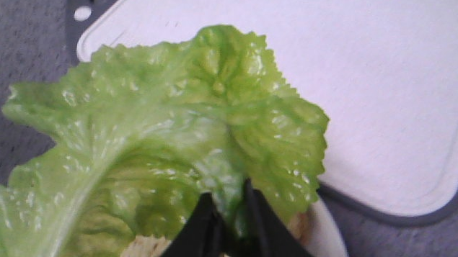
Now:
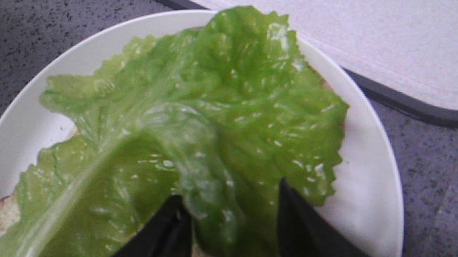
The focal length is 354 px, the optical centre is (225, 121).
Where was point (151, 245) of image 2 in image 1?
on the gripper
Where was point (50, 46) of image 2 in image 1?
hidden
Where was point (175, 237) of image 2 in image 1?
on the gripper
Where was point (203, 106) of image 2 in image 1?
moved
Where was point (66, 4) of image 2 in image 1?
hidden
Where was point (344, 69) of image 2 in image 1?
hidden
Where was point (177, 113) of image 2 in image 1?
moved
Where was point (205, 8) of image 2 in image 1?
hidden
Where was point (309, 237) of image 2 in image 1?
on the gripper
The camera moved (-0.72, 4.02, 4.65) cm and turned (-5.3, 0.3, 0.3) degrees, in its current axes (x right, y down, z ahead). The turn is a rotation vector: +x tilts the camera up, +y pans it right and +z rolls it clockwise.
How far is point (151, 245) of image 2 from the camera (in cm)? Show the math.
In image 1: it moves with the camera, so can't triangulate
Depth by eye: about 8.2 cm
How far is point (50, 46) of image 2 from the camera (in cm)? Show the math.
In image 1: hidden, so can't triangulate
Depth by eye: about 21.6 cm
